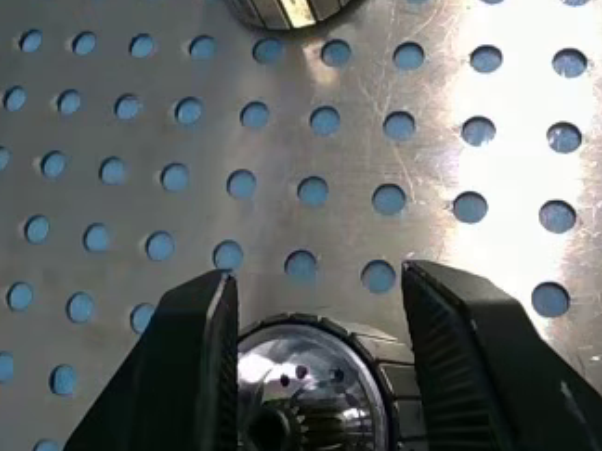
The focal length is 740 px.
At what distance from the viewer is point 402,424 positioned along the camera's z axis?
4.29 inches

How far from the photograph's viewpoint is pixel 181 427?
0.229 feet

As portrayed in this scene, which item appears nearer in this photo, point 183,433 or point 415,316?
point 183,433

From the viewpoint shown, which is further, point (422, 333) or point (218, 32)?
point (218, 32)

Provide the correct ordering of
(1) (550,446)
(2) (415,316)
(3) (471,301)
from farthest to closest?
(2) (415,316), (3) (471,301), (1) (550,446)

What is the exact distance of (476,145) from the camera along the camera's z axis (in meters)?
0.146

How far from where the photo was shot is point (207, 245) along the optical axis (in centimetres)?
15.3

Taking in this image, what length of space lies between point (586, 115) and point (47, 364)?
121 mm

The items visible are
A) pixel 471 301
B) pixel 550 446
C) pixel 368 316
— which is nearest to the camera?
pixel 550 446

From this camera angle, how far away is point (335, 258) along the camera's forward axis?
0.147 m

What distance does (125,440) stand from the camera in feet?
0.225

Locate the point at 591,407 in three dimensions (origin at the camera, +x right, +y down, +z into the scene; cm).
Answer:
(2.7, 1.7, 7.1)

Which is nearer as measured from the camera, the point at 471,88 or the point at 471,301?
the point at 471,301

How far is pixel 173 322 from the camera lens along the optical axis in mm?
86

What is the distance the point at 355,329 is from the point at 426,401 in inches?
0.91

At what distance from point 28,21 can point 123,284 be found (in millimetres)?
75

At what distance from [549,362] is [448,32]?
0.304ft

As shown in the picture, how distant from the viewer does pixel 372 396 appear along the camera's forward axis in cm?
11.1

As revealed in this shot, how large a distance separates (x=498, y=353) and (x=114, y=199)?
10.5cm

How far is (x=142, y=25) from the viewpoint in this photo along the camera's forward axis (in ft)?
0.558

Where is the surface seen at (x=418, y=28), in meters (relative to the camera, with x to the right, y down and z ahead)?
(0.025, -0.041, 0.153)

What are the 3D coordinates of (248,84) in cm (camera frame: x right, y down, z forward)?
(-1.2, -3.1, 16.0)

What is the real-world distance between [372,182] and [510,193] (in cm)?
2.6
